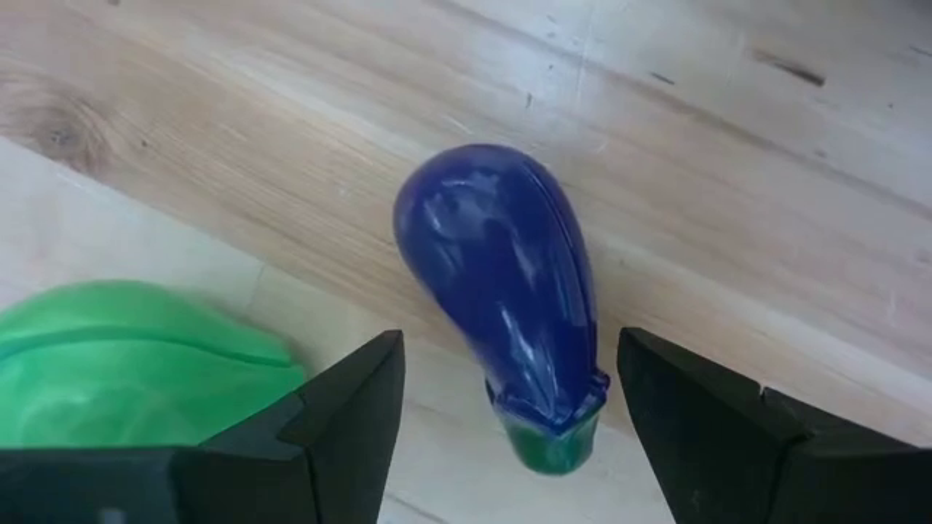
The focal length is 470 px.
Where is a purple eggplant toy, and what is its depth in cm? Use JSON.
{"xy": [487, 227], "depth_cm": 8.6}
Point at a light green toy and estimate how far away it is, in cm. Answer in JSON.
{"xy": [134, 370], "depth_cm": 8.7}
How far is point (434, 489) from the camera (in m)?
0.126
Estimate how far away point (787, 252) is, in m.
0.110
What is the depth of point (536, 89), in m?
0.111
